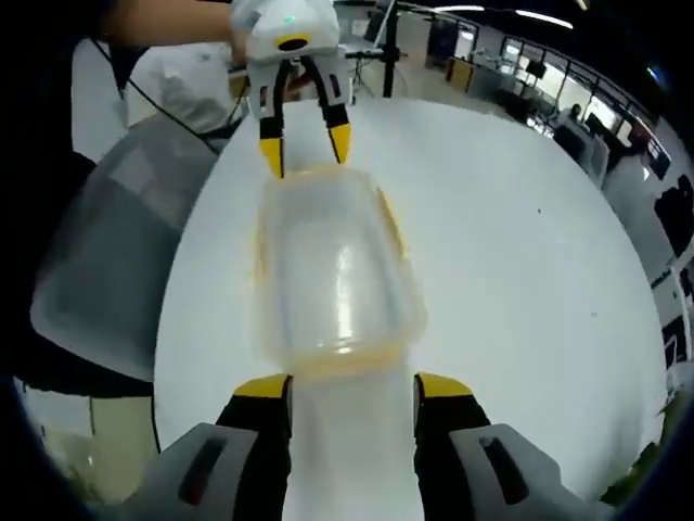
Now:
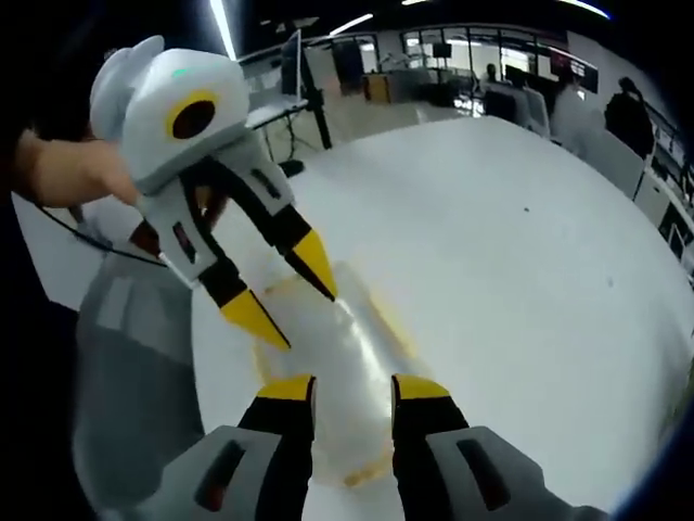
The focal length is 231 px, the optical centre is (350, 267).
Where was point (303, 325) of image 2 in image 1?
[299, 208]
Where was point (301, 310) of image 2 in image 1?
[304, 198]
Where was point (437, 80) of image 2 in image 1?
[519, 93]
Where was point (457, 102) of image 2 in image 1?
[530, 121]
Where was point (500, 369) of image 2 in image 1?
[456, 316]
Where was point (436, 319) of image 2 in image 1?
[415, 245]
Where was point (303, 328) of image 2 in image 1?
[298, 210]
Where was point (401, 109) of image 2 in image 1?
[476, 102]
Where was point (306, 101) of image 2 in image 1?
[381, 51]
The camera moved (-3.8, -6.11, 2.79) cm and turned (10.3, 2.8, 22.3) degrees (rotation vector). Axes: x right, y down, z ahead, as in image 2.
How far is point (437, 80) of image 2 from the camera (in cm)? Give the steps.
In image 1: (519, 93)
Lens distortion: too large to triangulate
Estimated depth ≈ 333.2 cm
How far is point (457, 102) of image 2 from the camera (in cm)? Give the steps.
In image 1: (530, 121)
Lens distortion: too large to triangulate
Estimated depth ≈ 347.3 cm
